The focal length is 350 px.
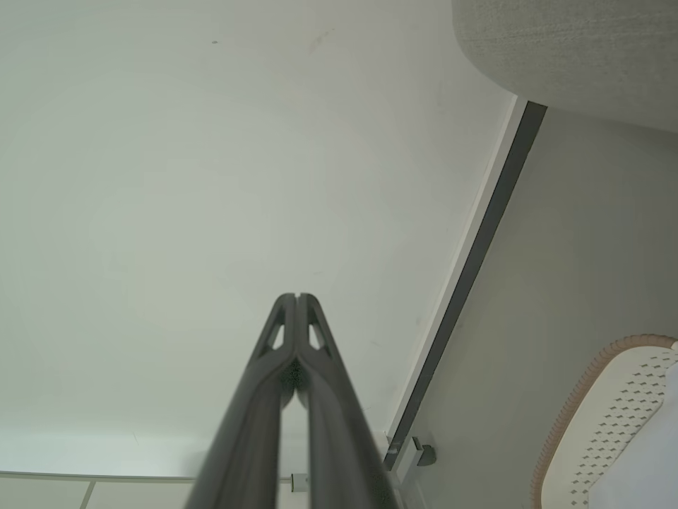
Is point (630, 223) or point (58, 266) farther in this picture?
point (58, 266)

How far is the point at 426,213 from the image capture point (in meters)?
0.74

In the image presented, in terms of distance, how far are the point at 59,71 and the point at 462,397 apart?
103.3 centimetres

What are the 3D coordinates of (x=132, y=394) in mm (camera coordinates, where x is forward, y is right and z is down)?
(847, -559, 377)

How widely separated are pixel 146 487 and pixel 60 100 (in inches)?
34.80

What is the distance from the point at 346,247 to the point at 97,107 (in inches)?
20.33

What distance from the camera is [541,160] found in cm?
68.6

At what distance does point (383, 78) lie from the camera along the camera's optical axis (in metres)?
0.61

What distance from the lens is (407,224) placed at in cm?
74.7

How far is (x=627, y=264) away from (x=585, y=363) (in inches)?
6.39

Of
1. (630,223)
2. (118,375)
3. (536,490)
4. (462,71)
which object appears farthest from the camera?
(118,375)

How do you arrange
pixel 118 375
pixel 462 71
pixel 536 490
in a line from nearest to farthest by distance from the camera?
pixel 536 490 < pixel 462 71 < pixel 118 375

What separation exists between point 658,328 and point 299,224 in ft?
1.87

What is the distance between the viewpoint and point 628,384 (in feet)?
1.29

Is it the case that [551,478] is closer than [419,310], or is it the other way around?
[551,478]

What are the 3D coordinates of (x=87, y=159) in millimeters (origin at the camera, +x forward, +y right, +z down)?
(578, -449, -172)

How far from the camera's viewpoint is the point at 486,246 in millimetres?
800

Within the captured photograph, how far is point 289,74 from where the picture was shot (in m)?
0.58

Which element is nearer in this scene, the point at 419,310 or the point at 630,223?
the point at 630,223

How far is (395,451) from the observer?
107.5 centimetres

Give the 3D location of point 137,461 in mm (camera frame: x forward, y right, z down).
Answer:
(890, -585, 600)

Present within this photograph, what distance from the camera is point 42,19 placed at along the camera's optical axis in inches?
18.78

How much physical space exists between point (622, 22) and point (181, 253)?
2.293 feet
